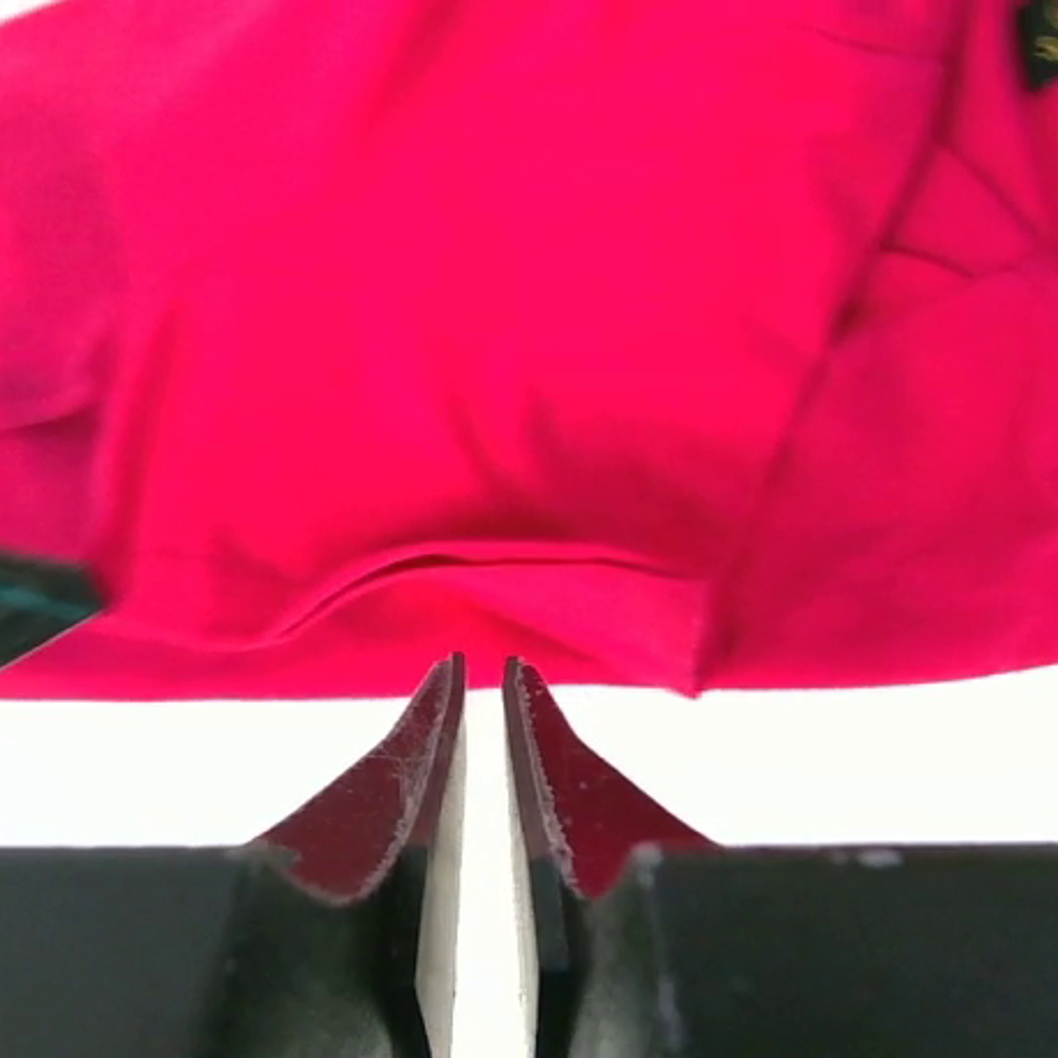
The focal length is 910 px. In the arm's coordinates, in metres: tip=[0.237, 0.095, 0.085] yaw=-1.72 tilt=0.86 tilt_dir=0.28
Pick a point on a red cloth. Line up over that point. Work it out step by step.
Red cloth: at (687, 345)
Going straight down, the gripper lands at: (605, 621)
Error right in the image ≈ 0.016 m
Error up in the image ≈ 0.061 m
Image right, in the arm's axes = (cos(yaw), sin(yaw)) = (cos(-1.72), sin(-1.72)) = (-0.149, -0.989)
Image up, in the arm's axes = (-sin(yaw), cos(yaw)) = (0.989, -0.149)
Move = error right × image right + error up × image up = 0.016 × (-0.149, -0.989) + 0.061 × (0.989, -0.149) = (0.058, -0.025) m
New position = tip + move = (0.237, 0.095) + (0.058, -0.025) = (0.295, 0.070) m
Length of the move = √(0.058² + (-0.025)²) = 0.063 m
Lined up before moving (within 0.02 m)? 0.063 ≥ 0.02, so no
